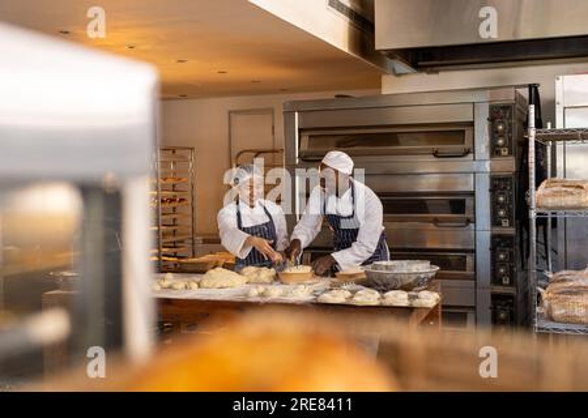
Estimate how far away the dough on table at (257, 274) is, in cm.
280.5
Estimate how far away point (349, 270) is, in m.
2.773
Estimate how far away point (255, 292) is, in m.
2.434
